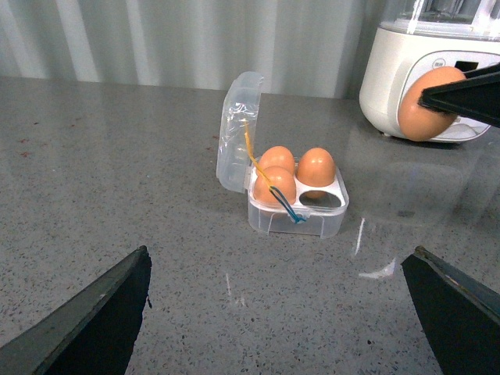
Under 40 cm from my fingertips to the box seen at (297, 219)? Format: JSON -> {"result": true}
